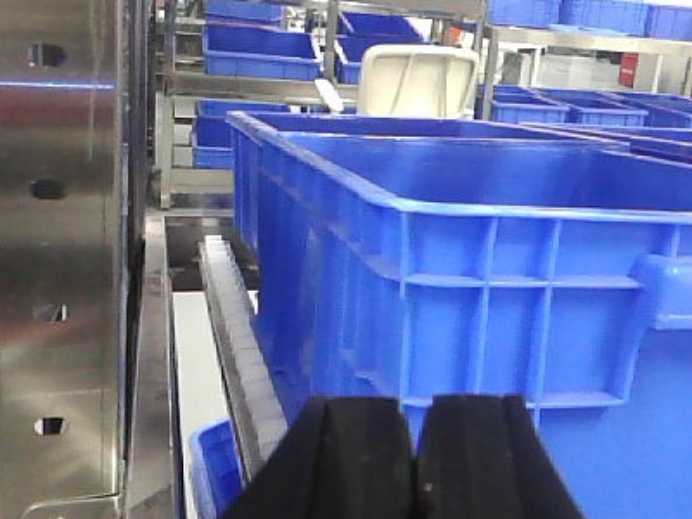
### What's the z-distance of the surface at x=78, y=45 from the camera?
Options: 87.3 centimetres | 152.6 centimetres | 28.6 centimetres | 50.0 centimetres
28.6 centimetres

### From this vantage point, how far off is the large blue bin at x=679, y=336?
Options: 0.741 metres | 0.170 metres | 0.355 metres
0.355 metres

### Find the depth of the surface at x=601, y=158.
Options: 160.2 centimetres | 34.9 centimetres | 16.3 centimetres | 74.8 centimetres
74.8 centimetres

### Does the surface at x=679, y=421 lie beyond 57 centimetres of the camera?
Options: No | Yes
No

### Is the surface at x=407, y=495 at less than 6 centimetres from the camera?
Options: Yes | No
No

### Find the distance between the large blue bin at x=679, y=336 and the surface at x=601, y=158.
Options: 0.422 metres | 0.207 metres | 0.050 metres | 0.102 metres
0.422 metres

